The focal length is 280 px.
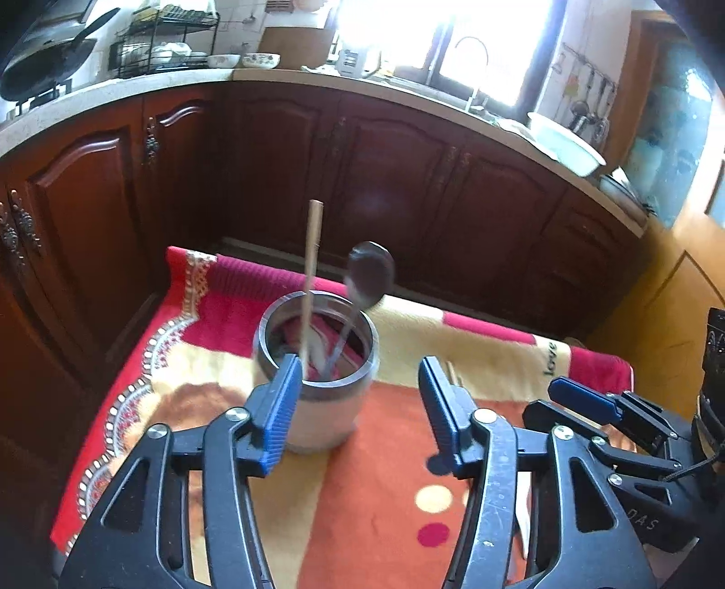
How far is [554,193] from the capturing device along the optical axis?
0.742 metres

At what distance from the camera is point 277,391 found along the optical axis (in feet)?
0.294

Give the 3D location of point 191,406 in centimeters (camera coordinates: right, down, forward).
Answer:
(-16.9, 11.1, 23.2)

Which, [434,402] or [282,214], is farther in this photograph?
[282,214]

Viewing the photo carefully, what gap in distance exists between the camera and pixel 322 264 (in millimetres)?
1141

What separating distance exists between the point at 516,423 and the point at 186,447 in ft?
1.213

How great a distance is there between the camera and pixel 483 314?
1.155 metres

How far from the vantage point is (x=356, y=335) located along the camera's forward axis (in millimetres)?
205

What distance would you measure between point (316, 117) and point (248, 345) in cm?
76.2

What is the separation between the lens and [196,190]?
79.9 centimetres

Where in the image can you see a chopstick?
(310,273)

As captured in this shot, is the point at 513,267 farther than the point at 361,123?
Yes

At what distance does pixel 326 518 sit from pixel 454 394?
20.0 cm

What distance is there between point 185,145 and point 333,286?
0.734 meters

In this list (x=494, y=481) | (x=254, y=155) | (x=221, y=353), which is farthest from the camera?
(x=254, y=155)

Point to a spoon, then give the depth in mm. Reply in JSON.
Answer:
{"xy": [369, 274], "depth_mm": 191}

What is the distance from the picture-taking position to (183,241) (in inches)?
32.53

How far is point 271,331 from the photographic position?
0.190m

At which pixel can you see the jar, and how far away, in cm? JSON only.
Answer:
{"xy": [317, 363], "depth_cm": 20.1}

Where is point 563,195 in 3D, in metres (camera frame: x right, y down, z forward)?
(0.709, -0.355, 0.734)
